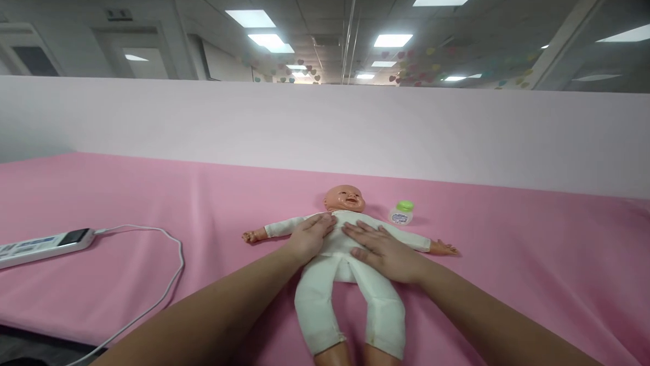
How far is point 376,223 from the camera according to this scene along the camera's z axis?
44.1 cm

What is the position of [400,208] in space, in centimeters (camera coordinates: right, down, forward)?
(20.2, 9.0, 49.3)

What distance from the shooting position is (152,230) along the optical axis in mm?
418

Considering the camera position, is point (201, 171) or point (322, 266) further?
point (201, 171)

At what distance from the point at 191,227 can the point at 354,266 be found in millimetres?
426

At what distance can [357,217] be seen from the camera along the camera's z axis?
44.7cm

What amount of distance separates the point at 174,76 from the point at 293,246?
2.833 metres

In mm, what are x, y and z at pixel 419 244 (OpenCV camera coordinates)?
(213, 184, 418)

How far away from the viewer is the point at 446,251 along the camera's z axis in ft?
1.395

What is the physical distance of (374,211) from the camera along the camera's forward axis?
1.910 ft

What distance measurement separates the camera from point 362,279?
29.4 cm

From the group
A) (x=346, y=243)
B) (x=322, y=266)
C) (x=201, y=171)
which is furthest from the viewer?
(x=201, y=171)

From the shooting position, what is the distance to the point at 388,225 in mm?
448

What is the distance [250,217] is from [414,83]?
2.252 metres

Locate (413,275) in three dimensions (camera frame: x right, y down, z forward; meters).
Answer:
(0.136, 0.189, 0.285)

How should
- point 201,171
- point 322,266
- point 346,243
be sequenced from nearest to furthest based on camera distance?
point 322,266, point 346,243, point 201,171

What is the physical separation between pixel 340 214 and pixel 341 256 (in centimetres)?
14.0

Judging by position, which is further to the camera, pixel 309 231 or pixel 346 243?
pixel 346 243

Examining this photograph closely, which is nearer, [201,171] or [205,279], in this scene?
[205,279]

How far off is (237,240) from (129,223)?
0.332m

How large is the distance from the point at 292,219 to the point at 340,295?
22.4cm

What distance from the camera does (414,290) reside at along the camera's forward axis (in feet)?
1.122

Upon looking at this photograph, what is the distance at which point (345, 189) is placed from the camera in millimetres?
497
